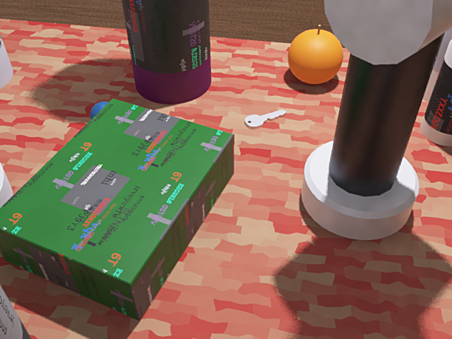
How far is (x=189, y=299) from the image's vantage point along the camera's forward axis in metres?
0.378

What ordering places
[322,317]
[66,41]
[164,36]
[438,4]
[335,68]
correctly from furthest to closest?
[66,41], [335,68], [164,36], [322,317], [438,4]

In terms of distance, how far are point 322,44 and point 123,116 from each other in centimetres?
22.9

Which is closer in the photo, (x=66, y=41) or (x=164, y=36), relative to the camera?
(x=164, y=36)

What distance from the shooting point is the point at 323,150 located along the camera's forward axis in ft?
1.454

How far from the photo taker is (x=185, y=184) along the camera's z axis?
394mm

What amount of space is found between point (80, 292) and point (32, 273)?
1.84 inches

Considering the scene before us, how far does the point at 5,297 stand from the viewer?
0.298 metres

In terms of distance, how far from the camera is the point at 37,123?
1.731 feet

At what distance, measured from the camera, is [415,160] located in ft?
1.586

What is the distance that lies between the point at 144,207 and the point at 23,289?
11.3cm

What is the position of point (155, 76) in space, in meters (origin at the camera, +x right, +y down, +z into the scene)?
(-0.075, -0.098, 0.526)

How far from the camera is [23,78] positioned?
586 millimetres

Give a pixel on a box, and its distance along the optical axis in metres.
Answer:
(118, 205), 0.379 metres

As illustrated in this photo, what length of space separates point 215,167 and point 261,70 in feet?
0.710

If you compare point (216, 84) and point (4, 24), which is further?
point (4, 24)

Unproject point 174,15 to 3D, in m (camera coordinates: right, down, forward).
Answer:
(-0.049, -0.146, 0.477)

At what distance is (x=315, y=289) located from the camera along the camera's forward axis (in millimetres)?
383
